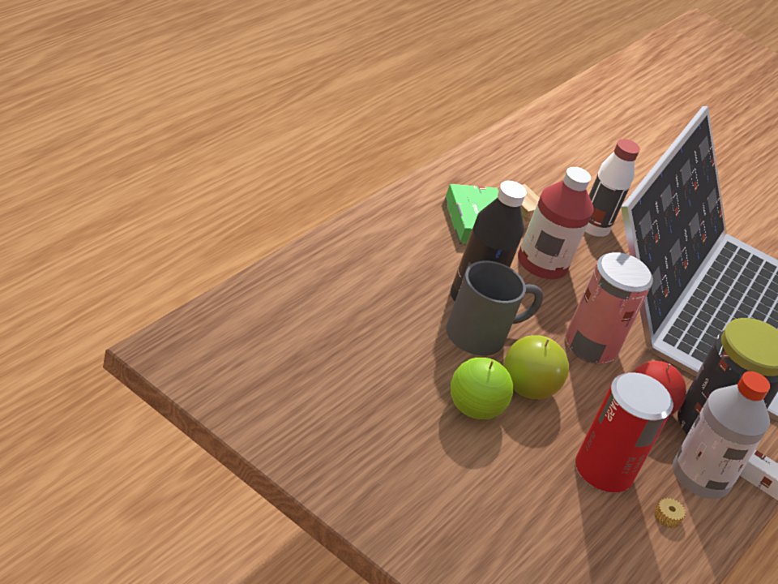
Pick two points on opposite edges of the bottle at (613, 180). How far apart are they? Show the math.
Physical span ~ 13.7 cm
Endpoints: (590, 233), (631, 140)
Apparent span = sqrt((631 - 590)**2 + (233 - 140)**2) = 102 px
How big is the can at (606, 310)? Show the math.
Physical span ~ 13.3 cm
Endpoints: (583, 360), (632, 256)
Apparent span = sqrt((632 - 583)**2 + (360 - 256)**2) = 115 px
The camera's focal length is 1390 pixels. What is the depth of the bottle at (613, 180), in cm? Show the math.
Depth = focal length * physical span / apparent span = 1390 * 13.7 / 102 = 186.7 cm
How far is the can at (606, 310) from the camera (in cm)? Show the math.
Depth = focal length * physical span / apparent span = 1390 * 13.3 / 115 = 160.8 cm
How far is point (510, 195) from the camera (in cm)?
154.6
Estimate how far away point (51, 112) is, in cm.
277.3
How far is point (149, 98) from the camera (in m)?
2.891
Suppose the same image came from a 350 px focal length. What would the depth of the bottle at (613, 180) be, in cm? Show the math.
Depth = focal length * physical span / apparent span = 350 * 13.7 / 102 = 47.0 cm
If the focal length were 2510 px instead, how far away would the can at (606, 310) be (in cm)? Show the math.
Depth = focal length * physical span / apparent span = 2510 * 13.3 / 115 = 290.3 cm
